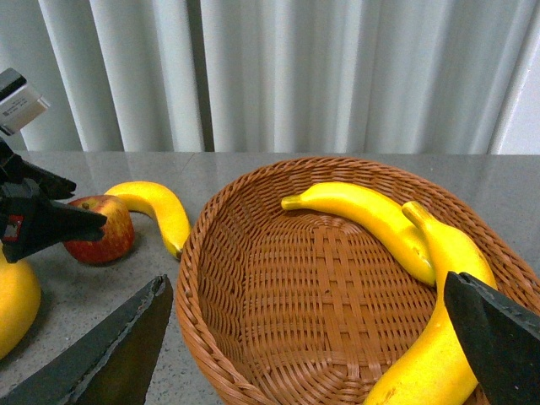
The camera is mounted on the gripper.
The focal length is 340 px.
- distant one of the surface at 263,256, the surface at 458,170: The surface at 458,170
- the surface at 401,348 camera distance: 24.6 cm
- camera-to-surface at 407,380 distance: 18.1 cm
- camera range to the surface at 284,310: 27.8 cm
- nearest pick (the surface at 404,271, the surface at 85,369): The surface at 85,369
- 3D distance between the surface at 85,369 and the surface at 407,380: 17.4 cm
